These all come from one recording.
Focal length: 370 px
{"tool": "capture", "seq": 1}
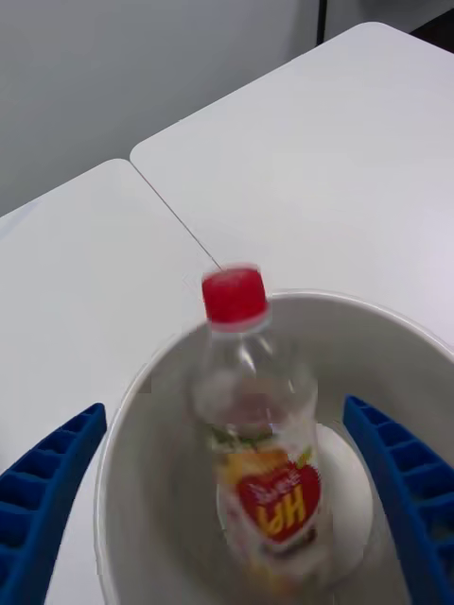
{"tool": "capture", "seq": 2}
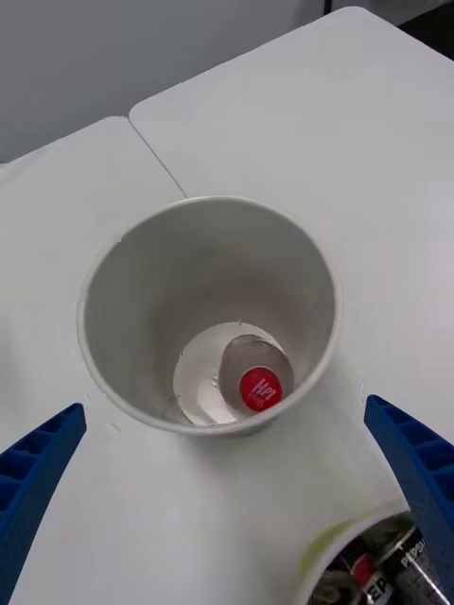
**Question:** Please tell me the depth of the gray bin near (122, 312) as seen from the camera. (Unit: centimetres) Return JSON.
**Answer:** {"estimate_cm": 35.6}

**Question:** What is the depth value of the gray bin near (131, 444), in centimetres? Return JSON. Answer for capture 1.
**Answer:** {"estimate_cm": 21.2}

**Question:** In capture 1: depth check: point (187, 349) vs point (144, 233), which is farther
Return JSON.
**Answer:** {"estimate": "point (144, 233)"}

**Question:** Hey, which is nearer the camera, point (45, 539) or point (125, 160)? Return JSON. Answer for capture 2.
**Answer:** {"estimate": "point (45, 539)"}

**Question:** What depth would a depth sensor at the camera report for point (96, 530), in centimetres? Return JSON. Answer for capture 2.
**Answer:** {"estimate_cm": 42.2}

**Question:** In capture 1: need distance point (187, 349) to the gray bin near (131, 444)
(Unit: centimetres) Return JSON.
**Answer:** {"estimate_cm": 6.4}

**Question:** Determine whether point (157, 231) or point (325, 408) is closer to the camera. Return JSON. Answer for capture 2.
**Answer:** {"estimate": "point (157, 231)"}

